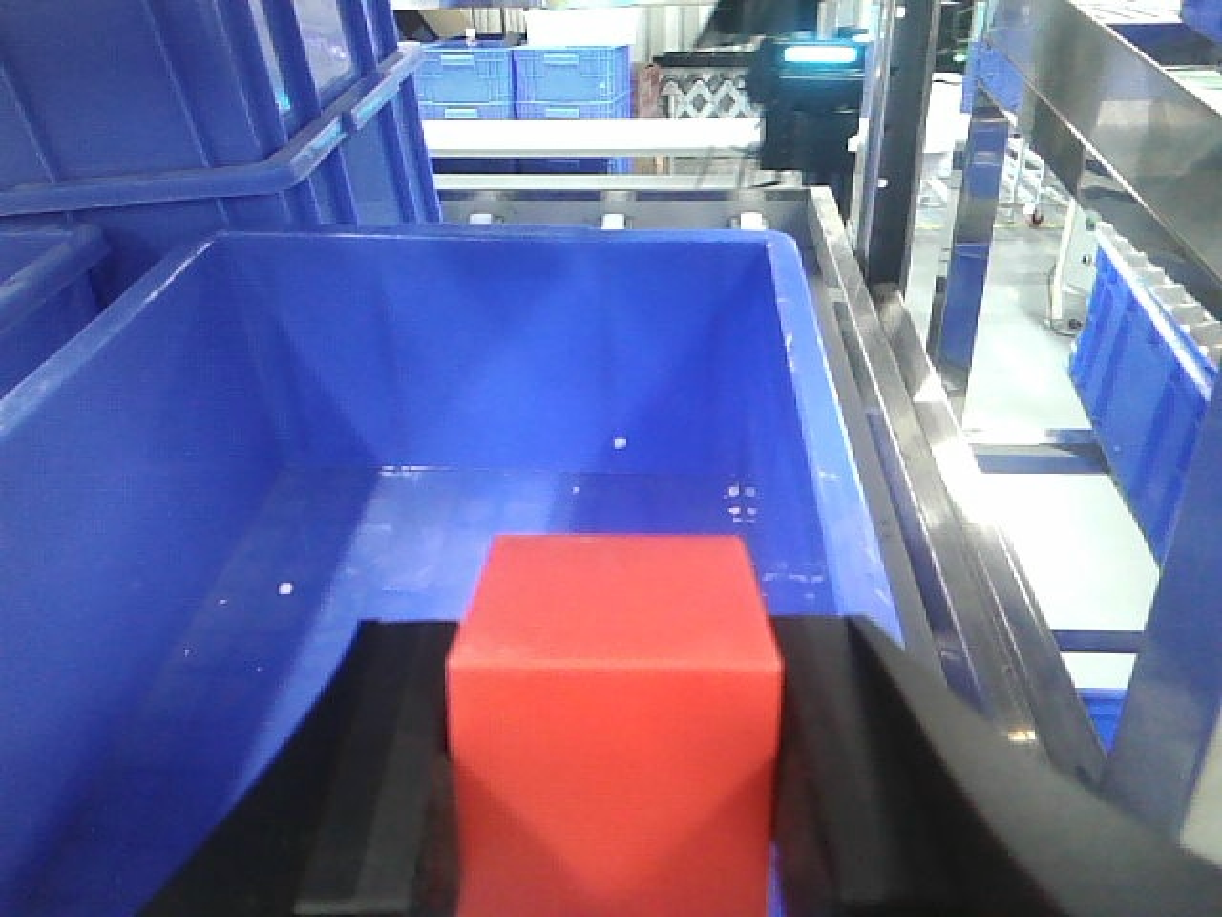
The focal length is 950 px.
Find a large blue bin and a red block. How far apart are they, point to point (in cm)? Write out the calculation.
Large blue bin: pixel (281, 449), depth ≈ 62.1 cm
Red block: pixel (617, 660), depth ≈ 9.5 cm
Offset across the image ≈ 21.5 cm
Depth offset = 62.1 - 9.5 = 52.6 cm
Straight-line distance = √(offset across the image² + depth offset²) = √(21.5² + 52.6²) = 56.8 cm
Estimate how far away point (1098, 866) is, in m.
0.065
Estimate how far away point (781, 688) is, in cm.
9.7
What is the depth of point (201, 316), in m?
0.529
